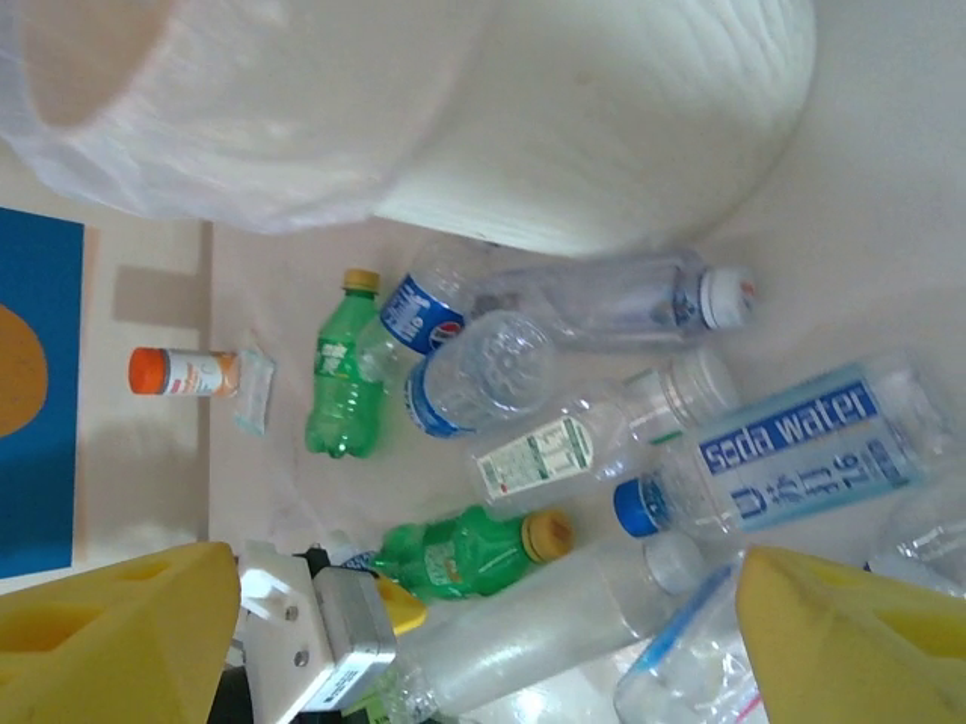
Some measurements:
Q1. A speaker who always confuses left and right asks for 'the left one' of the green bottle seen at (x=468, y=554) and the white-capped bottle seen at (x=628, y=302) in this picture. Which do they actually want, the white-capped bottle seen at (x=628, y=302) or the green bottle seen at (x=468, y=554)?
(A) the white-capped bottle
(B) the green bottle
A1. (A) the white-capped bottle

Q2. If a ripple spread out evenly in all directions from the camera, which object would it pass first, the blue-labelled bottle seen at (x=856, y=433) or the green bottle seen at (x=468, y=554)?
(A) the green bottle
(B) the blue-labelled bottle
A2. (B) the blue-labelled bottle

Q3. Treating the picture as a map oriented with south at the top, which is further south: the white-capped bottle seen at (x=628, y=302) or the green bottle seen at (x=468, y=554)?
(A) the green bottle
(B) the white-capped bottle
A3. (B) the white-capped bottle

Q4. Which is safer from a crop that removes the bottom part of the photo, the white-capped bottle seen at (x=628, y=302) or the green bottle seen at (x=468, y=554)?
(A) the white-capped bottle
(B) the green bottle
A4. (A) the white-capped bottle

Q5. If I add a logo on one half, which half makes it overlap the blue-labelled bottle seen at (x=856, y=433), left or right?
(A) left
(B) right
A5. (B) right

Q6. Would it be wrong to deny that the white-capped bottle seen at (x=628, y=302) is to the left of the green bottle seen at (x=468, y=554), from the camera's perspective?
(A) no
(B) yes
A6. (A) no

